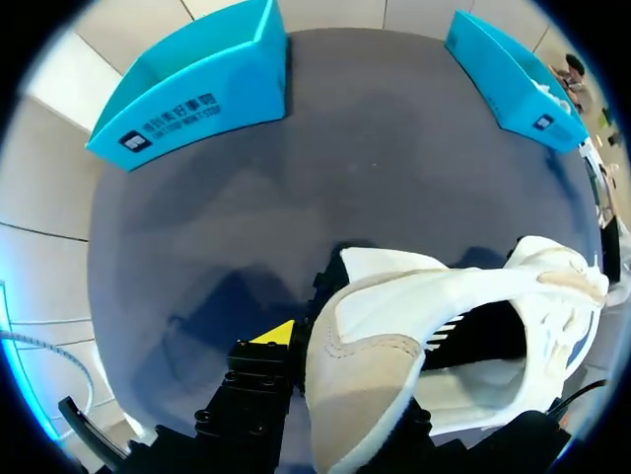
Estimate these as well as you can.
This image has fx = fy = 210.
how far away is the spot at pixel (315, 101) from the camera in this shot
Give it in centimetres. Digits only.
27.0
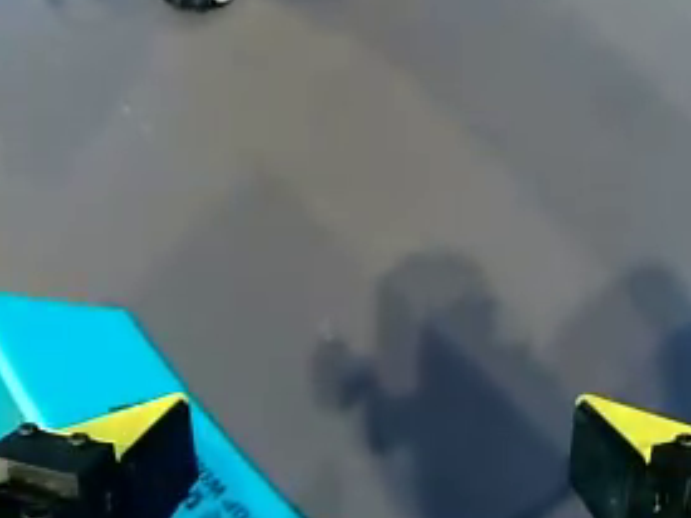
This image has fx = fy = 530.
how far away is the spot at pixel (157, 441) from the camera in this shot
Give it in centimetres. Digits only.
9.2
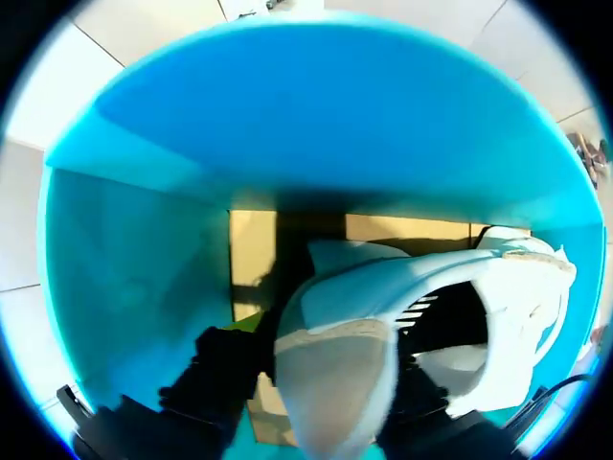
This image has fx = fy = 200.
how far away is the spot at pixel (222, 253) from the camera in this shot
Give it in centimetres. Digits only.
13.8
